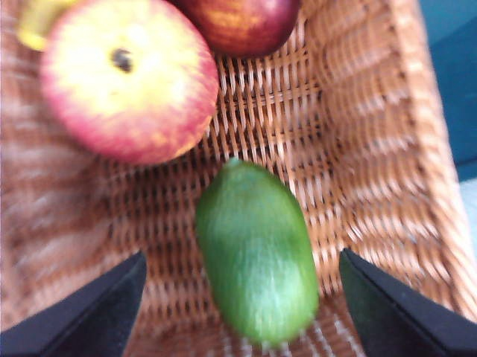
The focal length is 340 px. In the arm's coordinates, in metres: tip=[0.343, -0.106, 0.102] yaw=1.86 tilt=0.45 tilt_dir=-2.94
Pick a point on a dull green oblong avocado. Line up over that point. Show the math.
Dull green oblong avocado: pixel (258, 253)
Spot straight below the gripper: (245, 254)
Error right in the picture ~ 0.005 m
Error up in the picture ~ 0.000 m
Picture right, in the arm's axes = (cos(yaw), sin(yaw)) = (cos(1.86), sin(1.86)) = (-0.285, 0.958)
Picture up, in the arm's axes = (-sin(yaw), cos(yaw)) = (-0.958, -0.285)
Move = error right * picture right + error up * picture up = 0.005 * (-0.285, 0.958) + 0.000 * (-0.958, -0.285) = (-0.001, 0.005) m
Target = tip + move = (0.343, -0.106) + (-0.001, 0.005) = (0.342, -0.101) m
Length of the move = sqrt((-0.001)**2 + 0.005**2) = 0.005 m
Lined up before moving (within 0.02 m)? 0.005 < 0.02, so yes
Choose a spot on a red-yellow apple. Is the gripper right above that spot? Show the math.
Red-yellow apple: pixel (127, 77)
Spot straight below the gripper: (245, 254)
Error right in the picture ~ -0.043 m
Error up in the picture ~ 0.067 m
Picture right, in the arm's axes = (cos(yaw), sin(yaw)) = (cos(1.86), sin(1.86)) = (-0.285, 0.958)
Picture up, in the arm's axes = (-sin(yaw), cos(yaw)) = (-0.958, -0.285)
Move = error right * picture right + error up * picture up = -0.043 * (-0.285, 0.958) + 0.067 * (-0.958, -0.285) = (-0.052, -0.060) m
Target = tip + move = (0.343, -0.106) + (-0.052, -0.060) = (0.291, -0.166) m
Length of the move = sqrt((-0.052)**2 + (-0.060)**2) = 0.079 m
Lined up (within 0.02 m)? 0.079 >= 0.02, so no
